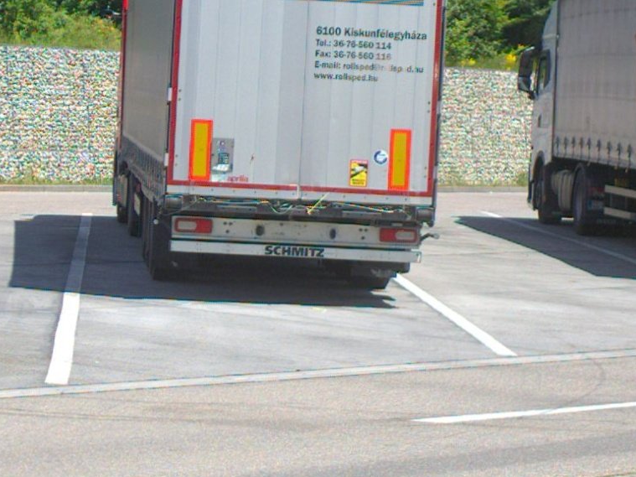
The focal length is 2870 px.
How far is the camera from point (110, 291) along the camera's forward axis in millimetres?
27176

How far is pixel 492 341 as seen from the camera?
2385 centimetres

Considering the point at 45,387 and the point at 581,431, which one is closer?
the point at 581,431

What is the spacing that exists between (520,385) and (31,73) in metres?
35.6

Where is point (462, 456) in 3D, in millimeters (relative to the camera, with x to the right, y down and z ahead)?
(719, 1085, 14496)

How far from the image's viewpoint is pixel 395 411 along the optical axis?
17341 mm

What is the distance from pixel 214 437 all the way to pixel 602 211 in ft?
94.6

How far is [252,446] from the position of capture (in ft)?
49.2

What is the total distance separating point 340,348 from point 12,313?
3141 millimetres

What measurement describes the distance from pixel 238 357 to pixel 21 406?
13.8 ft

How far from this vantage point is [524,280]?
31704 mm

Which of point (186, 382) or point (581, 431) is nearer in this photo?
point (581, 431)

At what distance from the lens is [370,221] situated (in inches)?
1134

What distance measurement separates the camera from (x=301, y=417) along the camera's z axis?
16.8 m

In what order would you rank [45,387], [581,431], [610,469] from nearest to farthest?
[610,469] < [581,431] < [45,387]

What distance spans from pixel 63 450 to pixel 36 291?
40.4 ft

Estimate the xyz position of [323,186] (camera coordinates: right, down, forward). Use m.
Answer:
(0.04, -0.48, 26.70)

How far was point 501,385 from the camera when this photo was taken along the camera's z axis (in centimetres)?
1959

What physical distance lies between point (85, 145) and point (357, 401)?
37643mm

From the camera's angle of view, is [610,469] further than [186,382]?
No

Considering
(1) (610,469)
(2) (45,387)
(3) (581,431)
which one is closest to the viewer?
(1) (610,469)

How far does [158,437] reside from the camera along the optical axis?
15350mm

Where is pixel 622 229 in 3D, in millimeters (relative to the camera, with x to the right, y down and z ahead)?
(4556, -139, 43563)
